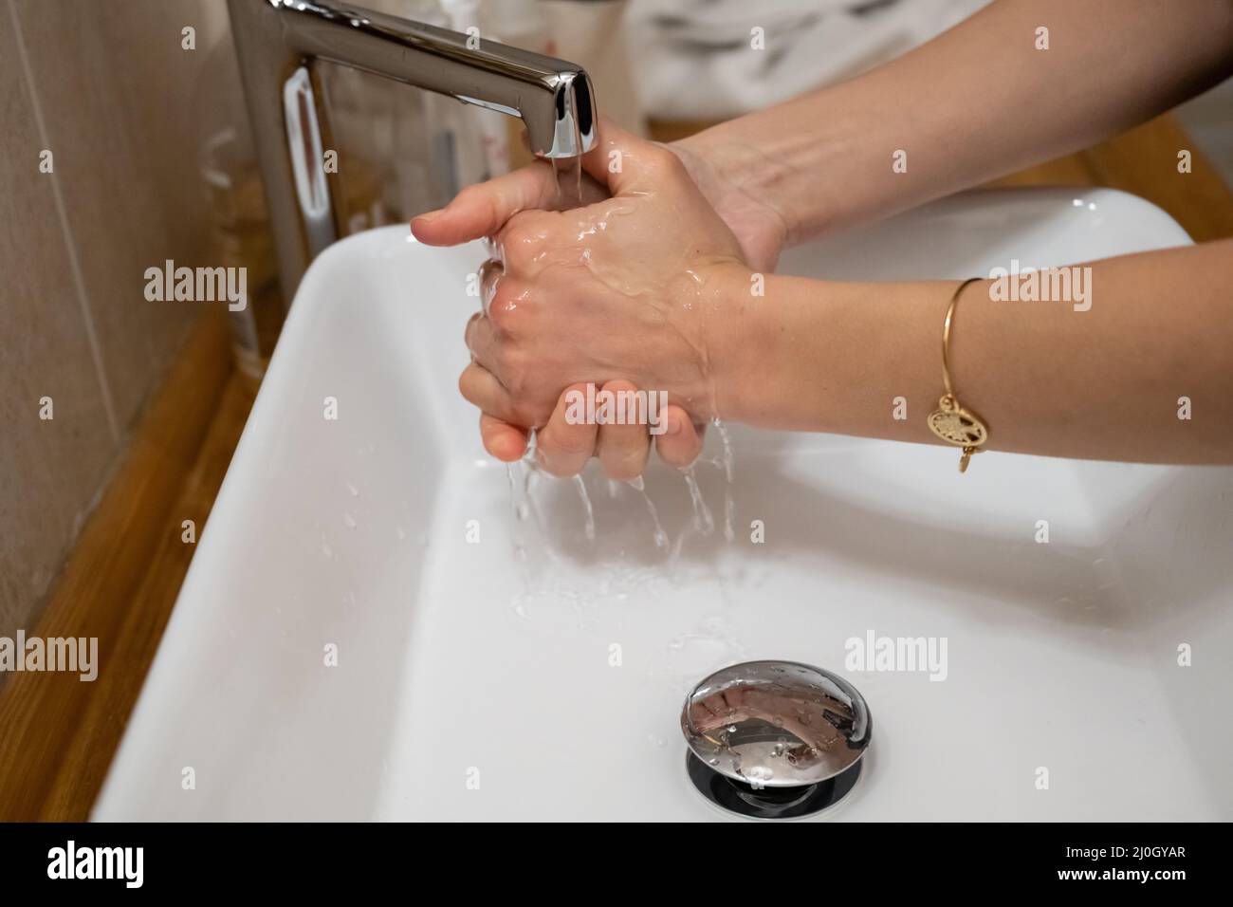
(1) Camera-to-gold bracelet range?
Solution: 65.7 cm from the camera.
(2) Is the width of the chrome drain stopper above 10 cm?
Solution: no
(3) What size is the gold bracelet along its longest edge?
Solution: I'd put the gold bracelet at 6.4 cm.
